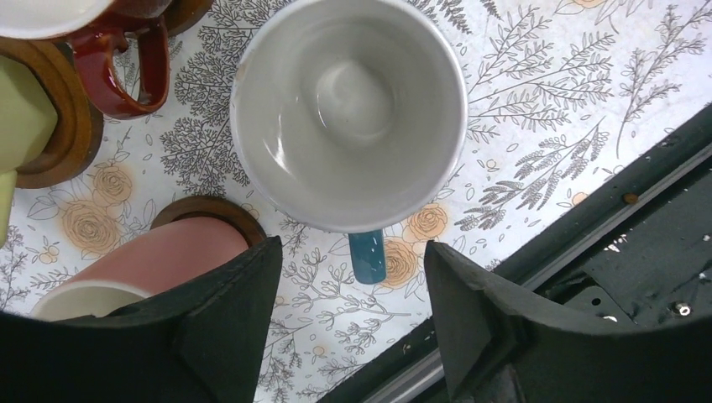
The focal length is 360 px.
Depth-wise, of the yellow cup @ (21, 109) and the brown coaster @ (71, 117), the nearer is the yellow cup.
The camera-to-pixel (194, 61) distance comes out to 222 millimeters.
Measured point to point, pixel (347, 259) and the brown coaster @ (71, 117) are 201 millimeters apart.
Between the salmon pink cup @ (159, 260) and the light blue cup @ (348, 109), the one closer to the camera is the salmon pink cup.
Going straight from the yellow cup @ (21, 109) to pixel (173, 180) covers 85 millimeters.
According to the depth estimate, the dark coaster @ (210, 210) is 247 millimeters from the camera.
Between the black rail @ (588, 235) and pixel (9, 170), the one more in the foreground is pixel (9, 170).
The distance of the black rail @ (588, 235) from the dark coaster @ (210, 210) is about 266 millimeters.
